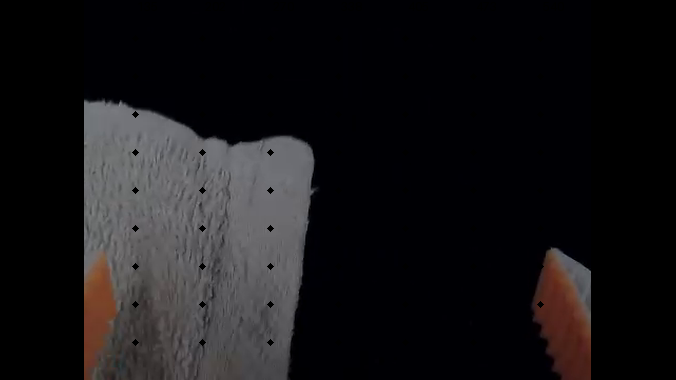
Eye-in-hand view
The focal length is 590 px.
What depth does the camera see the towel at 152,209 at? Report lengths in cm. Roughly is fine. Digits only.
15
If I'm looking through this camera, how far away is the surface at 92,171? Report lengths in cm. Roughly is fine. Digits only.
15
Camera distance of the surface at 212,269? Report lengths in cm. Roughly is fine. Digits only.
15
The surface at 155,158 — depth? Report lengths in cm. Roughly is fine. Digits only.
15
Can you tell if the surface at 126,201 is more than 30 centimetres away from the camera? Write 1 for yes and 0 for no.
0
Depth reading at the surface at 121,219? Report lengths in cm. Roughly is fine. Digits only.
14
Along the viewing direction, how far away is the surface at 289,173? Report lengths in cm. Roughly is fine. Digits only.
16
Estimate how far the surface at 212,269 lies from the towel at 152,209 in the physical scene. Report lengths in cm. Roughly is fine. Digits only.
2
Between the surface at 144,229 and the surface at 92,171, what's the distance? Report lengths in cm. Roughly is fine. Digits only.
2
